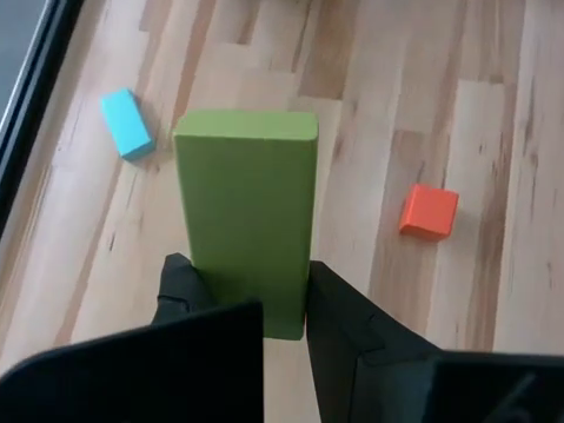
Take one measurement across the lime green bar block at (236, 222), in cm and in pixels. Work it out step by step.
Physical size ≈ 2.7 cm
Endpoints: (185, 220), (312, 227)
Size in the image = sqrt((312 - 185)^2 + (227 - 220)^2) = 127 px
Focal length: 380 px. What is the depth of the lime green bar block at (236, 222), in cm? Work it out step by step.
Depth = focal length * physical size / size in the image = 380 * 2.7 / 127 = 8.1 cm
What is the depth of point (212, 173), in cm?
7.6
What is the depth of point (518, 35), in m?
0.30
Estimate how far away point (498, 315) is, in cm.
25.5
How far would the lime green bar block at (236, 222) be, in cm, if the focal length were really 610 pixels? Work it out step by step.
Depth = focal length * physical size / size in the image = 610 * 2.7 / 127 = 13.0 cm
